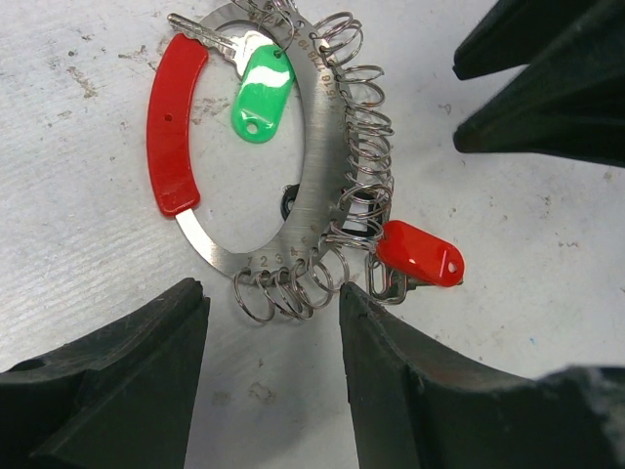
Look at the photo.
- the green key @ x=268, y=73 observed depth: 7.6 inches.
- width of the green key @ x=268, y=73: 0.8 inches.
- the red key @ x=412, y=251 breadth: 0.9 inches.
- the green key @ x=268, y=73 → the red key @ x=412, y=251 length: 4.1 inches.
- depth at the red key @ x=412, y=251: 7.7 inches.
